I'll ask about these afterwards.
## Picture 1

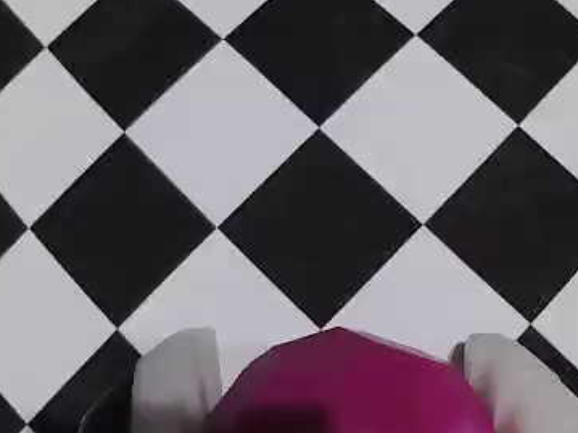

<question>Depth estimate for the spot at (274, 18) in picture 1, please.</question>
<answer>It's about 130 mm away.</answer>
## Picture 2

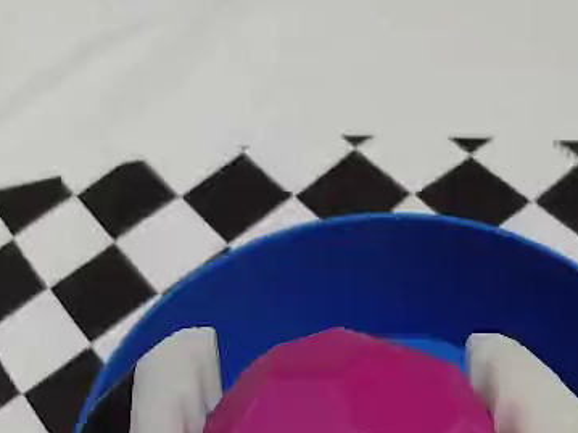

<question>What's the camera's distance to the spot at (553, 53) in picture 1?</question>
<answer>I'd say 125 mm.</answer>
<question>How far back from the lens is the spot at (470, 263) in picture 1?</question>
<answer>About 118 mm.</answer>
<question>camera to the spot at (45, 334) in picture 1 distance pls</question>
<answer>Estimated at 121 mm.</answer>
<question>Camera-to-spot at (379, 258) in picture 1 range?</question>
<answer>It's 120 mm away.</answer>
